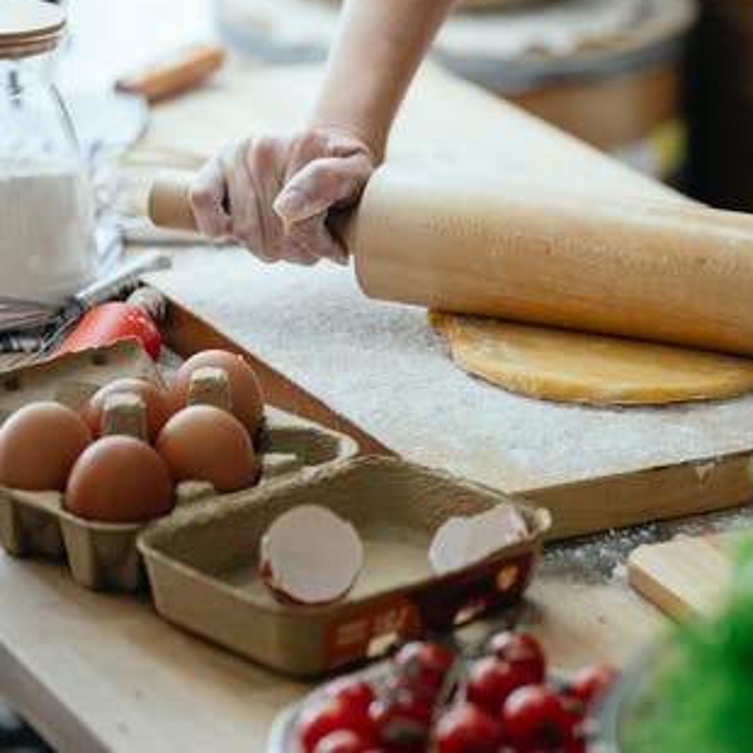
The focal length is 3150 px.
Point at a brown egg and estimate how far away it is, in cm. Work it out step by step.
Location: (120, 482)
Opposite edges: (66, 482), (171, 482)
Span in the image = 171 - 66 = 105 px
Real span ≈ 4.4 cm
Distance from the camera = focal length · real span / span in the image = 3150 · 4.4 / 105 = 132.0 cm
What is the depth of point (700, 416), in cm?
149.5
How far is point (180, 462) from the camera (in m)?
1.338
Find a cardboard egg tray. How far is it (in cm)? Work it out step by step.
Location: (382, 584)
Opposite edges: (154, 584), (538, 545)
Span in the image = √((538 - 154)² + (584 - 545)²) = 386 px
Real span ≈ 15.9 cm
Distance from the camera = focal length · real span / span in the image = 3150 · 15.9 / 386 = 129.8 cm
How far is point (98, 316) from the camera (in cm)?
155.5
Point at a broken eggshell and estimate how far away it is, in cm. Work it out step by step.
Location: (309, 555)
Opposite edges: (261, 569), (360, 540)
Span in the image = √((360 - 261)² + (569 - 540)²) = 103 px
Real span ≈ 4.2 cm
Distance from the camera = focal length · real span / span in the image = 3150 · 4.2 / 103 = 128.4 cm
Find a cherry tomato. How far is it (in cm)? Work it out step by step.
Location: (494, 683)
Opposite edges: (467, 691), (530, 674)
Span in the image = √((530 - 467)² + (691 - 674)²) = 65 px
Real span ≈ 2.4 cm
Distance from the camera = focal length · real span / span in the image = 3150 · 2.4 / 65 = 116.3 cm
